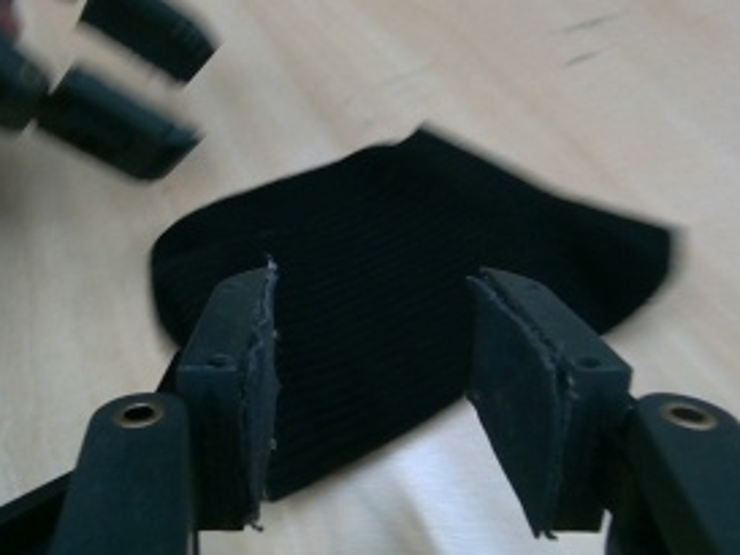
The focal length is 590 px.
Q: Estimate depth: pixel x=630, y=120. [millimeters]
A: 233 millimeters
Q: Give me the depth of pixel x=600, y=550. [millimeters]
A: 144 millimeters
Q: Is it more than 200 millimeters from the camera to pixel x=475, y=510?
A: no
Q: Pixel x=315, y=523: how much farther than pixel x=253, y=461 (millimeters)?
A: 68 millimeters
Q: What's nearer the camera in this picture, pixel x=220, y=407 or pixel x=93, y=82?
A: pixel x=220, y=407
